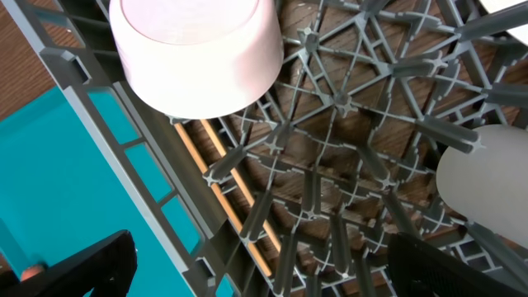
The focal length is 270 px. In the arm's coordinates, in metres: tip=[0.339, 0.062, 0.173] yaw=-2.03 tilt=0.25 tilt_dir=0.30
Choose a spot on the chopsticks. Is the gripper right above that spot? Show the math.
Chopsticks: pixel (228, 205)
Spot straight below the gripper: (293, 139)
Error right in the image ≈ -0.062 m
Error up in the image ≈ -0.067 m
Image right, in the arm's axes = (cos(yaw), sin(yaw)) = (cos(-2.03), sin(-2.03)) = (-0.443, -0.896)
Image up, in the arm's axes = (-sin(yaw), cos(yaw)) = (0.896, -0.443)
Move = error right × image right + error up × image up = -0.062 × (-0.443, -0.896) + (-0.067) × (0.896, -0.443) = (-0.033, 0.085) m
Goal = tip + move = (0.339, 0.062) + (-0.033, 0.085) = (0.306, 0.147) m
Length of the move = √((-0.033)² + 0.085²) = 0.091 m
Lined up (within 0.02 m)? 0.091 ≥ 0.02, so no
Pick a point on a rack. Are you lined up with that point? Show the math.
Rack: pixel (346, 107)
Spot straight below the gripper: (293, 139)
Error right in the image ≈ 0.045 m
Error up in the image ≈ 0.036 m
Image right, in the arm's axes = (cos(yaw), sin(yaw)) = (cos(-2.03), sin(-2.03)) = (-0.443, -0.896)
Image up, in the arm's axes = (-sin(yaw), cos(yaw)) = (0.896, -0.443)
Move = error right × image right + error up × image up = 0.045 × (-0.443, -0.896) + 0.036 × (0.896, -0.443) = (0.012, -0.056) m
Goal = tip + move = (0.339, 0.062) + (0.012, -0.056) = (0.351, 0.006) m
Length of the move = √(0.012² + (-0.056)²) = 0.057 m
Lined up (within 0.02 m)? 0.057 ≥ 0.02, so no
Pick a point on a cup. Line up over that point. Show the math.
Cup: pixel (487, 172)
Spot straight below the gripper: (293, 139)
Error right in the image ≈ 0.127 m
Error up in the image ≈ 0.001 m
Image right, in the arm's axes = (cos(yaw), sin(yaw)) = (cos(-2.03), sin(-2.03)) = (-0.443, -0.896)
Image up, in the arm's axes = (-sin(yaw), cos(yaw)) = (0.896, -0.443)
Move = error right × image right + error up × image up = 0.127 × (-0.443, -0.896) + 0.001 × (0.896, -0.443) = (-0.055, -0.114) m
Goal = tip + move = (0.339, 0.062) + (-0.055, -0.114) = (0.284, -0.052) m
Length of the move = √((-0.055)² + (-0.114)²) = 0.127 m
Lined up already (within 0.02 m)? 0.127 ≥ 0.02, so no
